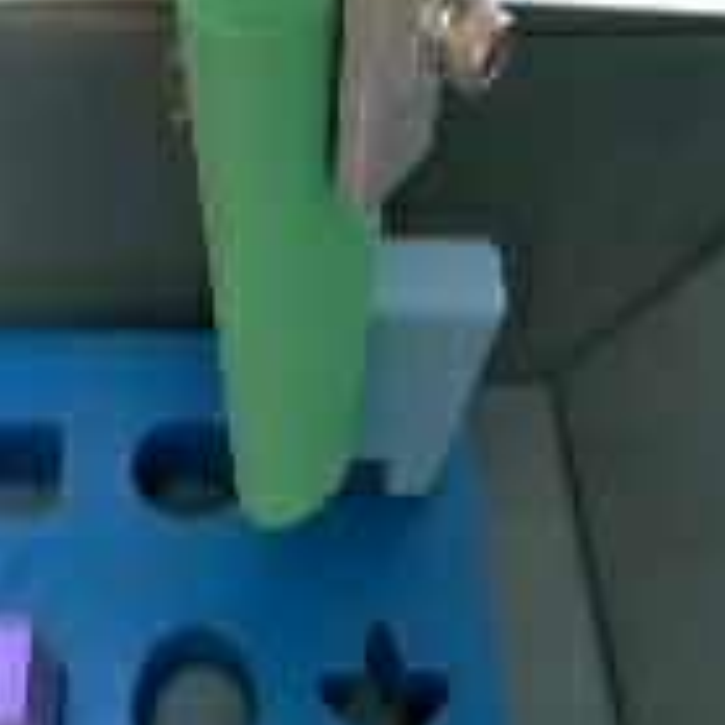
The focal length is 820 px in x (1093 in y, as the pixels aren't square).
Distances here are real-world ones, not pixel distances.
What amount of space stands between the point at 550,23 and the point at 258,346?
0.179 m

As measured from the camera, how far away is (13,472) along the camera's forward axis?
1.104 ft

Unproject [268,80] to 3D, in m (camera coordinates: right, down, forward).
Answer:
(-0.014, -0.032, 0.118)

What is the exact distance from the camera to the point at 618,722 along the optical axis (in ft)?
1.177

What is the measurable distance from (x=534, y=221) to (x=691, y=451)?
96mm

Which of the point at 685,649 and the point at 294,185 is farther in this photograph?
the point at 685,649

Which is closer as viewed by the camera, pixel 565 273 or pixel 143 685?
pixel 143 685

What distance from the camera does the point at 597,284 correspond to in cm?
37.8

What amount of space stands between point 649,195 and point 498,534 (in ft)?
0.420

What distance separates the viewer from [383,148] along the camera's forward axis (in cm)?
13.0

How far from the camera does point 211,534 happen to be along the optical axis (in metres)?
0.307

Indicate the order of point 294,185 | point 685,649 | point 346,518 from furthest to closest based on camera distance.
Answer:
point 685,649
point 346,518
point 294,185

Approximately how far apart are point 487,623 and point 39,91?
221 millimetres

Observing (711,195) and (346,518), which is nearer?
(346,518)

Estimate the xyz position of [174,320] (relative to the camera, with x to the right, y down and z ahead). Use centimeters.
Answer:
(-8.5, -1.4, 36.1)

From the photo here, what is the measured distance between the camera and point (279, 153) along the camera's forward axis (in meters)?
0.131

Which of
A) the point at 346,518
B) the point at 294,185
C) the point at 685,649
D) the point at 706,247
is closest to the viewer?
the point at 294,185

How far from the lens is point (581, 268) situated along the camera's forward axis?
0.371 meters

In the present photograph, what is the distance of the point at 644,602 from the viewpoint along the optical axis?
1.178 feet

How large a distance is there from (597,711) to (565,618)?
0.030 m

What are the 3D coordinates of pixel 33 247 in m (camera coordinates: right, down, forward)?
(-0.136, -0.035, 0.323)

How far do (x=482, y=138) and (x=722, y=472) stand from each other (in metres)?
0.140

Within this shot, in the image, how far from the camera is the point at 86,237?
326mm
